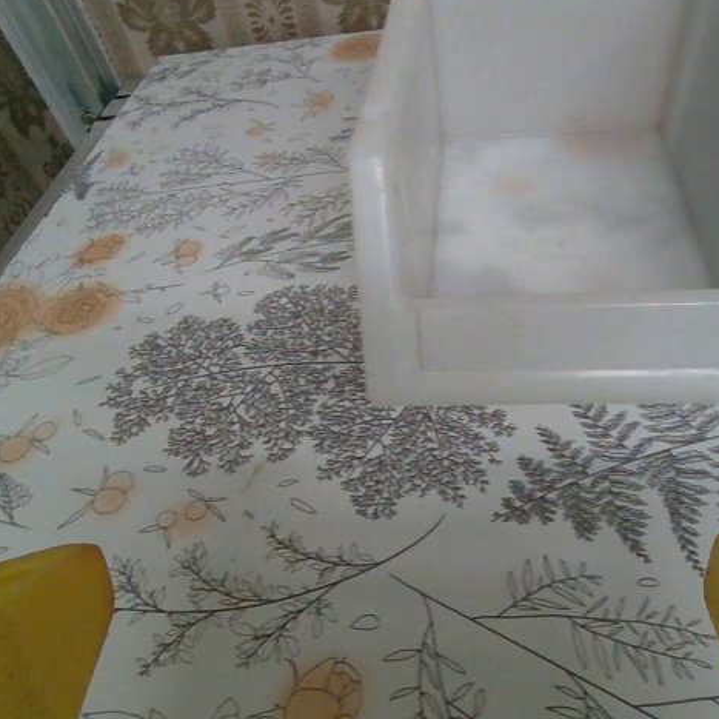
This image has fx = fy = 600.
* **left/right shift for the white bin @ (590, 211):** Right by 7.6 cm
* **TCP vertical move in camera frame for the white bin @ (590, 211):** Up
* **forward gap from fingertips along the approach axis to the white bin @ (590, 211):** 17.2 cm
